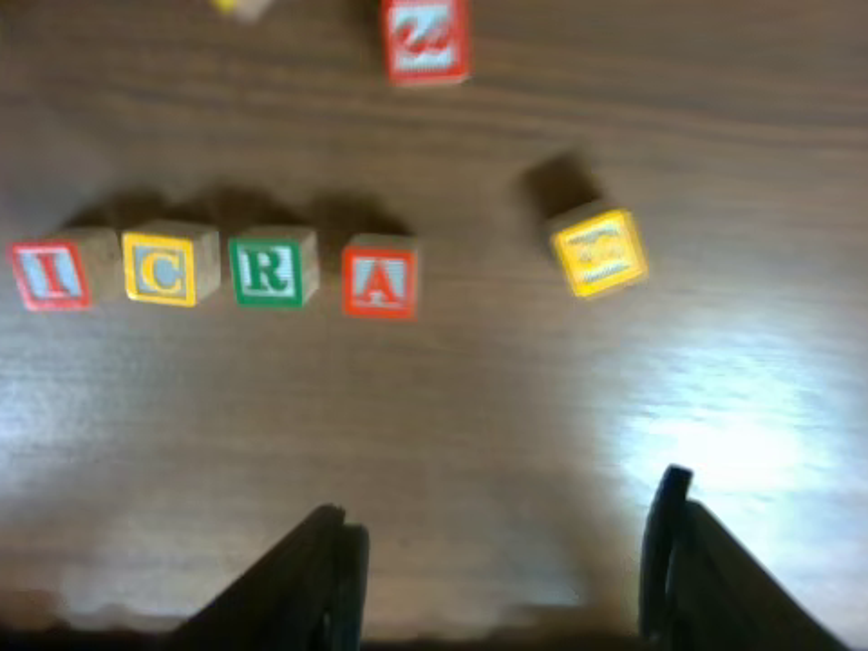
Straight-line range from the fingertips to the cube seen at (67, 263): 9.6 inches.
The yellow block seen at (597, 243) lies ahead of the gripper tips, along the gripper axis, by 6.8 inches.
The TCP must translate sideways to align with the yellow block seen at (597, 243), by 2.1 inches right.
